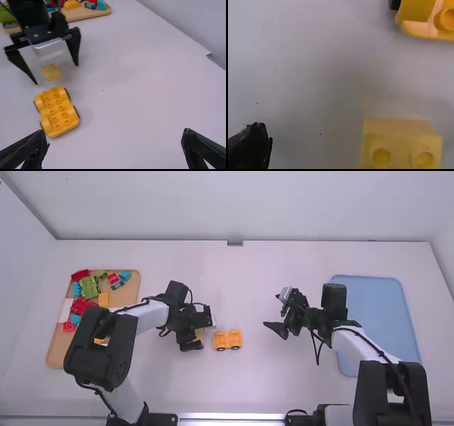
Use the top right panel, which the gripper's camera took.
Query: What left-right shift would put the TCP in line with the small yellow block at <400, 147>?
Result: right 0.011m
